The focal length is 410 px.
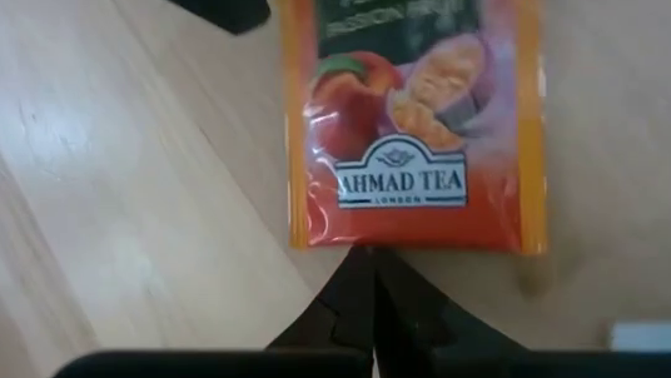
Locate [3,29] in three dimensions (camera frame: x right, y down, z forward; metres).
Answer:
(-0.126, -0.060, 0.155)

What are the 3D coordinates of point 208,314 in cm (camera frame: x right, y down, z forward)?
(-3.7, 3.7, 11.8)

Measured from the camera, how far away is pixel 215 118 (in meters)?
0.116

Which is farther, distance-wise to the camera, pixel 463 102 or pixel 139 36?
pixel 139 36

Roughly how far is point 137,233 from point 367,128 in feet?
0.280

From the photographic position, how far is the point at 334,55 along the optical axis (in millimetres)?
92

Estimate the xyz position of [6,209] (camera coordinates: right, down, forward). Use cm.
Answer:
(-12.7, 0.8, 15.6)

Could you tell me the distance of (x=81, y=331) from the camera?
5.52 inches

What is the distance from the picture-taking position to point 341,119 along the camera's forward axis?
91mm

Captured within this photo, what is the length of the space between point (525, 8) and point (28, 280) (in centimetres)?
18.3

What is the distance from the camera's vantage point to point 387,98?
0.088 meters

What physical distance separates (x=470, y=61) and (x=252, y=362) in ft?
0.236

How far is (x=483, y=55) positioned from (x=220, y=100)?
0.071 metres

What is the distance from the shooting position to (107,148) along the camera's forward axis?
0.439 ft

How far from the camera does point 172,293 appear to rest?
0.124 m

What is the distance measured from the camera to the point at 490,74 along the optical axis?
82 mm

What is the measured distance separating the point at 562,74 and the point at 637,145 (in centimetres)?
2.0

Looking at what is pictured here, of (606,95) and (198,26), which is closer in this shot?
(606,95)

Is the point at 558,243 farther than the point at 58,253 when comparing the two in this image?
No

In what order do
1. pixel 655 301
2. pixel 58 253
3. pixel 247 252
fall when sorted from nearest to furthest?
pixel 655 301
pixel 247 252
pixel 58 253

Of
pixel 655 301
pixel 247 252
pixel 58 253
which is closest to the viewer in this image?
pixel 655 301

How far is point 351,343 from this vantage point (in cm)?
5.8

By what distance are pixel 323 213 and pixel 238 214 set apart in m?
0.032
